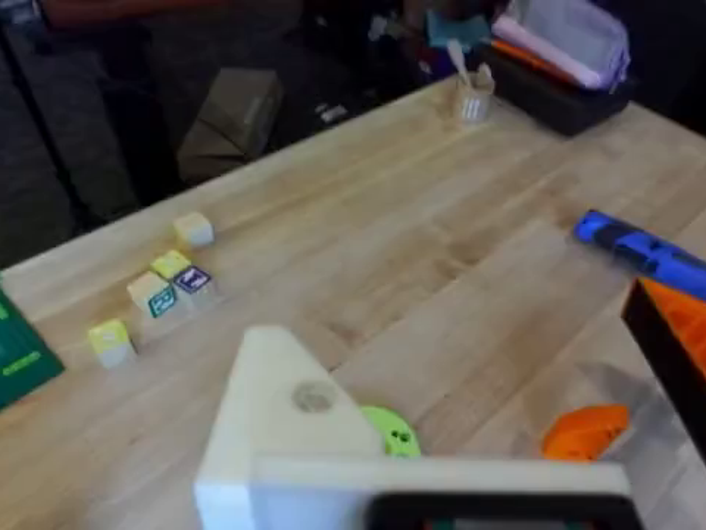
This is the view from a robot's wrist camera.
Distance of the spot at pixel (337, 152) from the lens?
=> 750 mm
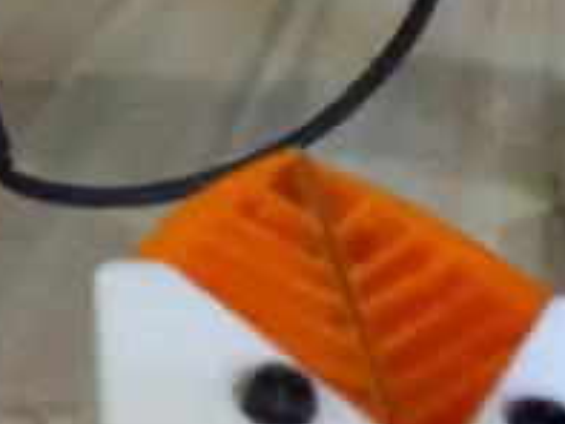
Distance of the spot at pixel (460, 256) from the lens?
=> 151 mm
